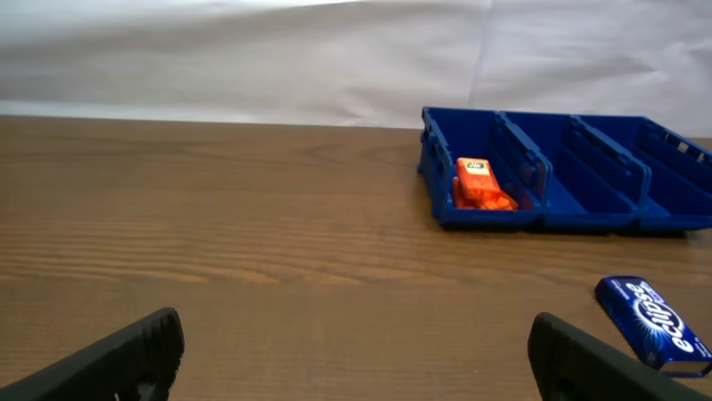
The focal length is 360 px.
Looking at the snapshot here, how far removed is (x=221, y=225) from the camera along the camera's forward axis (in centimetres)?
37.1

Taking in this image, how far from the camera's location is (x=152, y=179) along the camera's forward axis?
0.44 metres

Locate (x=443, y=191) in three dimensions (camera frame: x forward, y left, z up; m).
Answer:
(0.368, -0.097, 0.011)

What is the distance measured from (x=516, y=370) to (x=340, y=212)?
222 mm

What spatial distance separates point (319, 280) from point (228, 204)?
0.501ft

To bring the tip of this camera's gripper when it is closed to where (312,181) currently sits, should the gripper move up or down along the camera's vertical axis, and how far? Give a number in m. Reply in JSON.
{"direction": "up", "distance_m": 0.061}

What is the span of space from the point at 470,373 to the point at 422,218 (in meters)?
0.18

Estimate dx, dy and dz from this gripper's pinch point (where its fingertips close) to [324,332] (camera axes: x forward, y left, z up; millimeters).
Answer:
(175, 18, -63)

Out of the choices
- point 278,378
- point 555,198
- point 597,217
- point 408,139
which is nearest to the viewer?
point 278,378

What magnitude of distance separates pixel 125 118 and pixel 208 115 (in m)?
0.14

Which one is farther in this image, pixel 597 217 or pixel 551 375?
pixel 597 217

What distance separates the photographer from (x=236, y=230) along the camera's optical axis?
36.7cm

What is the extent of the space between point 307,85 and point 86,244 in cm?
36.0

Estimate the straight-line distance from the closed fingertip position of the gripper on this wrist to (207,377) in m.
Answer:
0.19

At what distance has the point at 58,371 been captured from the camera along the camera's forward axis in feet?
0.21

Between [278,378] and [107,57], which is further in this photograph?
[107,57]

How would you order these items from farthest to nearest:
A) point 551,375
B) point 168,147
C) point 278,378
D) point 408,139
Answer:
1. point 408,139
2. point 168,147
3. point 278,378
4. point 551,375

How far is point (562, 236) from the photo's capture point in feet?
1.25

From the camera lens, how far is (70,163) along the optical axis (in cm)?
45.9

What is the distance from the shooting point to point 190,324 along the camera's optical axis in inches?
10.68

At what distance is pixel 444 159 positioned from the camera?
0.37 m

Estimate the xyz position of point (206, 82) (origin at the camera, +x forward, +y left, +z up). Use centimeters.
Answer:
(55.4, 21.9, 18.3)

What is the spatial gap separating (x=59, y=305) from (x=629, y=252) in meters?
0.52

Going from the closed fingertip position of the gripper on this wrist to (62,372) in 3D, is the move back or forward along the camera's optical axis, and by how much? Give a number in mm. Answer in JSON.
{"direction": "back", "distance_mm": 31}

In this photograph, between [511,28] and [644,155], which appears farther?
[511,28]

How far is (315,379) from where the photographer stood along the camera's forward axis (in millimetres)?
241

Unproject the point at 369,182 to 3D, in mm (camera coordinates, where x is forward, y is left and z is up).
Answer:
(456, -27, 24)
